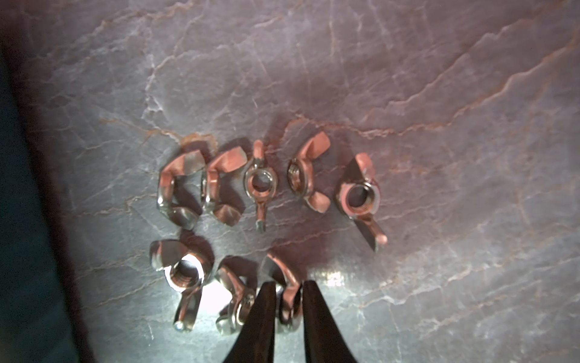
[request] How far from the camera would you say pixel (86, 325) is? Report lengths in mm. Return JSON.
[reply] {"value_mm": 103}
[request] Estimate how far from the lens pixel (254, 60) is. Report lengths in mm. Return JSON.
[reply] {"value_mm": 88}
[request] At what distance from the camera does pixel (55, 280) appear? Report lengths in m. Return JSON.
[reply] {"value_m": 0.091}
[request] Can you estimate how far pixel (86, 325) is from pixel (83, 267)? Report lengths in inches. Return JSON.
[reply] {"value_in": 1.2}
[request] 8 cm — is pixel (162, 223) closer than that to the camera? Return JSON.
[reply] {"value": false}
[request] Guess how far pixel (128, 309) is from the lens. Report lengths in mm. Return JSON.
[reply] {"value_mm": 103}
